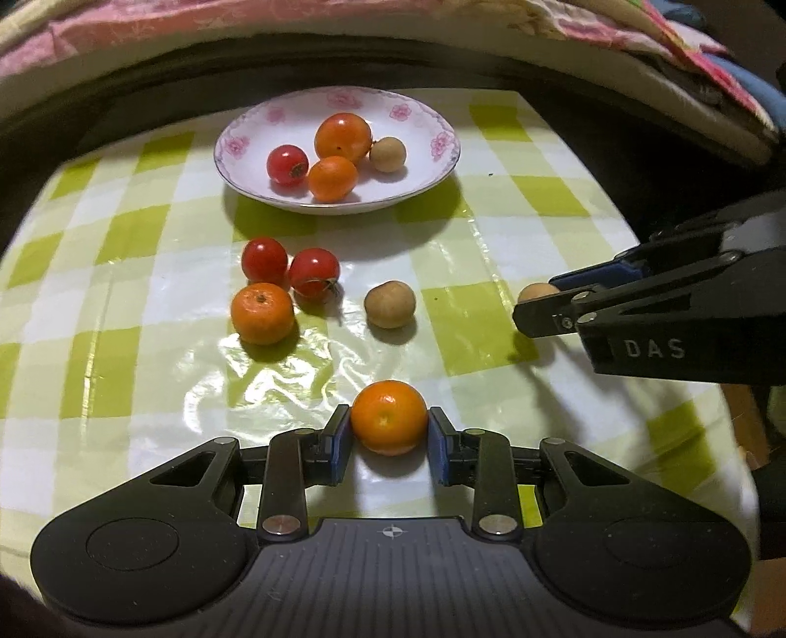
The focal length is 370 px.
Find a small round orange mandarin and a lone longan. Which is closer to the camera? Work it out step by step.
Small round orange mandarin: at (389, 417), depth ~ 13.6 cm
Lone longan: at (389, 304), depth ~ 18.6 cm
Compare the depths: 13.6 < 18.6
Answer: small round orange mandarin
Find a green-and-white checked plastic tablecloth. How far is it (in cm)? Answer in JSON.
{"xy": [491, 275], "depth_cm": 22.8}
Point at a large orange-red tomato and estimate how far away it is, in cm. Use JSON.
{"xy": [342, 137], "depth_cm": 23.3}
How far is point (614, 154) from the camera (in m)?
0.415
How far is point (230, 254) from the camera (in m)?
0.216
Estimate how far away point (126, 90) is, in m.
0.243
